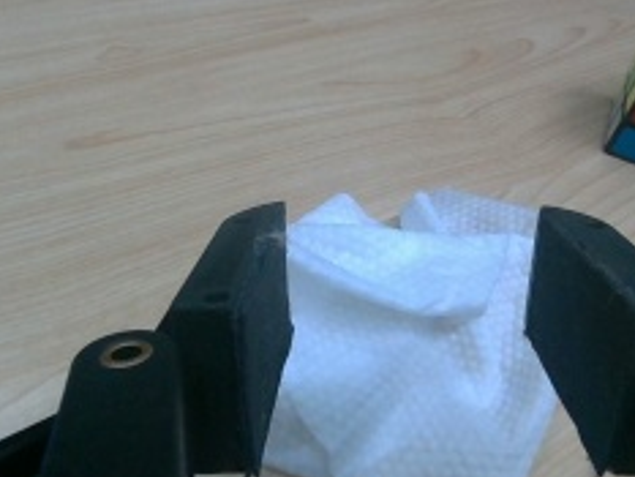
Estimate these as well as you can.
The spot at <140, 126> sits 25 cm from the camera.
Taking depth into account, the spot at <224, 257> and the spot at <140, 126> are 18 cm apart.
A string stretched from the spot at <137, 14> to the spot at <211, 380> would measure 28 cm.
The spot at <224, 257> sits 9 cm from the camera.
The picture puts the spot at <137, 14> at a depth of 31 cm.
